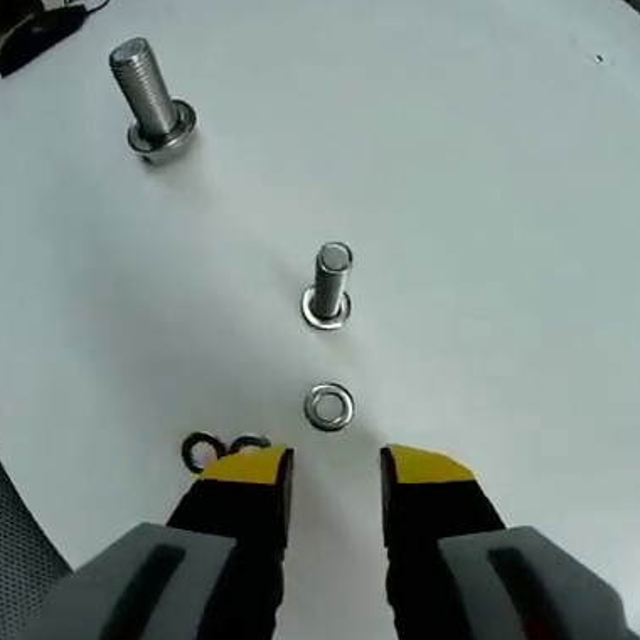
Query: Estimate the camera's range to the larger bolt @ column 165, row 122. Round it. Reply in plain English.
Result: The camera is 14 cm from the larger bolt @ column 165, row 122.
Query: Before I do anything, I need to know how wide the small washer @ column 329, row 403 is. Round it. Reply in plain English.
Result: 2 cm
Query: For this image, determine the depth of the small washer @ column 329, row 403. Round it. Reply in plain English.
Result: Estimated at 14 cm.
